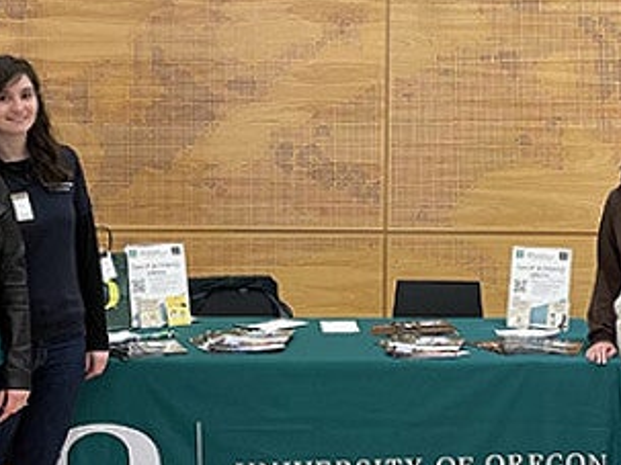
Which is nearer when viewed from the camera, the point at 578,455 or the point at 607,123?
the point at 578,455

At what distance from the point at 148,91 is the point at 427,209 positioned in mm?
1323

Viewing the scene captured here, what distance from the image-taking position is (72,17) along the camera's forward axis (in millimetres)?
5900

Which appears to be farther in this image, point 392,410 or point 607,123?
point 607,123

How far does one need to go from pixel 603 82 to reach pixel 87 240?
294 cm

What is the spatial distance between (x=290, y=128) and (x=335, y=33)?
0.46 meters

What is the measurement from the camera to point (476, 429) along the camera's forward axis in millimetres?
3874

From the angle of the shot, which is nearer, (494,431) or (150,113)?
(494,431)

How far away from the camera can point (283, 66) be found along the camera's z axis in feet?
19.3

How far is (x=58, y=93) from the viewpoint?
5.91 meters

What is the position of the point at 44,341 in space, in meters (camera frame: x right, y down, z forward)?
(-0.69, 0.28, 3.59)

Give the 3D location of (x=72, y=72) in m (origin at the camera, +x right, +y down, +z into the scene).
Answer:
(-1.02, -0.69, 5.91)

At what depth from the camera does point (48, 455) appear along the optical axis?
12.1ft

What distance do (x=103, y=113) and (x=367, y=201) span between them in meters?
1.21

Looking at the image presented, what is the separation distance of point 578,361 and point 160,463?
124 centimetres

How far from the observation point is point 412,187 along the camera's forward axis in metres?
5.92

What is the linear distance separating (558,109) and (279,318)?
182 cm

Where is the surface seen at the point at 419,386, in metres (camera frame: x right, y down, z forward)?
(0.32, 0.45, 3.86)

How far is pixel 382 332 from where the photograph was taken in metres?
4.37

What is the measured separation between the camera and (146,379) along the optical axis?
12.8 ft

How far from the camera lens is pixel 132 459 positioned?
3.90 m
